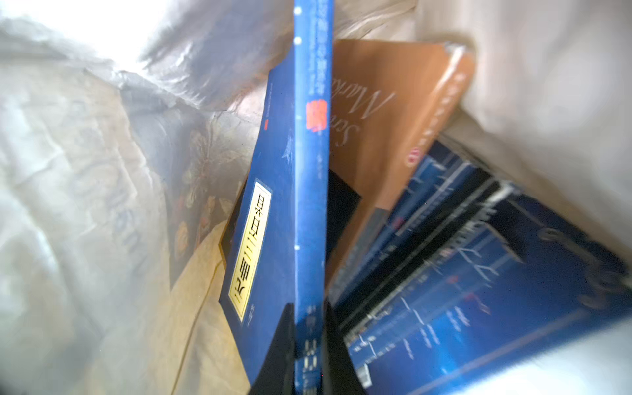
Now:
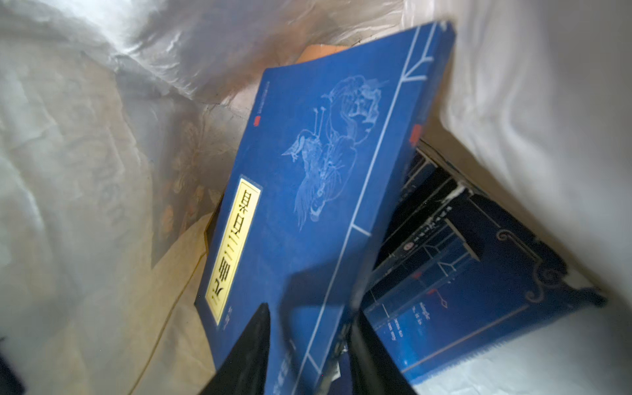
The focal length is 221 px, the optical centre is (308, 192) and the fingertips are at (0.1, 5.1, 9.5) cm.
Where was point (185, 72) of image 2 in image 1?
[194, 83]
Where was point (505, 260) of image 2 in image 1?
[551, 261]
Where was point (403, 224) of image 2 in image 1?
[440, 229]
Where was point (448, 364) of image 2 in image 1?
[492, 372]
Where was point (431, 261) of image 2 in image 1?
[468, 265]
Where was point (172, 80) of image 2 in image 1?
[180, 92]
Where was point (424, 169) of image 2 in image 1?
[463, 171]
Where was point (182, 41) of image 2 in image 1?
[193, 53]
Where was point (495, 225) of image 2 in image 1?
[539, 224]
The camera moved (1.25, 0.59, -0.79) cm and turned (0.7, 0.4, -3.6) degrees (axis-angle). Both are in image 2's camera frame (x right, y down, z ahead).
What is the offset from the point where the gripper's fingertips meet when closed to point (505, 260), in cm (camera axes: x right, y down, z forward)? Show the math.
Same point in image 1: (551, 261)
Lens distortion: small
With the camera's turn undone = (551, 261) rotated by (-0.7, -0.4, 3.6) degrees = (544, 278)
Shift in x = 544 − 505 = 39 px
Pixels from centre = 544 − 308 = 236 px
Depth = (focal length × move right − pixels from centre × move ahead) ÷ shift = (221 × 1.25 − 236 × (-0.79)) ÷ 39 = (276.25 − (-186.44)) ÷ 39 = 462.69 ÷ 39 = 11.9 cm
Right of the camera ≈ 10.6 cm
Down from the camera ≈ 3.4 cm
From the fingertips = (right, down, depth) − fingertips = (10.6, 3.4, 11.9) − (0.1, 5.1, 9.5) = (10.5, -1.7, 2.4) cm
Would the fingertips close on that exact spot? no
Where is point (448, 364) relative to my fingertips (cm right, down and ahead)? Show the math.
Same point in image 1: (492, 372)
Lens distortion: small
With the camera's turn undone = (492, 372) rotated by (-0.7, -0.4, 3.6) degrees = (480, 387)
Shift in x = 480 − 448 = 32 px
Pixels from centre = 480 − 308 = 172 px
Depth = (focal length × move right − pixels from centre × move ahead) ÷ shift = (221 × 1.25 − 172 × (-0.79)) ÷ 32 = (276.25 − (-135.88)) ÷ 32 = 412.13 ÷ 32 = 12.9 cm
Right of the camera ≈ 8.2 cm
Down from the camera ≈ 9.4 cm
From the fingertips = (right, down, depth) − fingertips = (8.2, 9.4, 12.9) − (0.1, 5.1, 9.5) = (8.1, 4.3, 3.4) cm
Would the fingertips close on that exact spot? no
